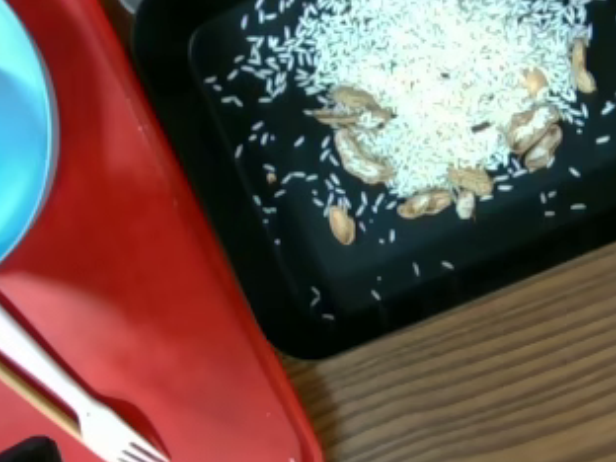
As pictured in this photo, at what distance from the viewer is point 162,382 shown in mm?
359

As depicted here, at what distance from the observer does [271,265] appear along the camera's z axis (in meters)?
0.33

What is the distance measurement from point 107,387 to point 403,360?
167 mm

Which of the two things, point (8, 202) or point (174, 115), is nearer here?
point (174, 115)

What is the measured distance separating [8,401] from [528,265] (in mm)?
302

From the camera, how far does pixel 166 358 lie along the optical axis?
0.36m

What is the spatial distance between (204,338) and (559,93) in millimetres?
219

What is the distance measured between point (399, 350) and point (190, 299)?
0.11m

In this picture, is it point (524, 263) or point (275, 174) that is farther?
point (275, 174)

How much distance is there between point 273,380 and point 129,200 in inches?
4.81

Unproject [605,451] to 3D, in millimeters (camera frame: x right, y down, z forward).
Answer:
(148, 110, 305)

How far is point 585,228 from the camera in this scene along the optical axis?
29.1cm

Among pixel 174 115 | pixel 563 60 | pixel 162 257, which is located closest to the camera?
pixel 563 60

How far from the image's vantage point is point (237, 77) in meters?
0.33

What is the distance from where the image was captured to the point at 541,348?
0.31 metres

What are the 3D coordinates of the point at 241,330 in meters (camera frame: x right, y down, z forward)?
(-0.034, 0.053, 0.344)

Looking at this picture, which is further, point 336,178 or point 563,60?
point 336,178

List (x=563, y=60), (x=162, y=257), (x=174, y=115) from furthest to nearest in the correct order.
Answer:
(x=162, y=257) > (x=174, y=115) > (x=563, y=60)

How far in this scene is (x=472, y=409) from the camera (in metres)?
0.32

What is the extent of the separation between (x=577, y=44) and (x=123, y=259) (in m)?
0.25

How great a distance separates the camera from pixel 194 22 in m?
0.32

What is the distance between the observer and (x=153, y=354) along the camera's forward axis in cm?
35.9

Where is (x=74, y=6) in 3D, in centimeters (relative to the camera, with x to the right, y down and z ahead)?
(-12.1, -11.7, 34.6)
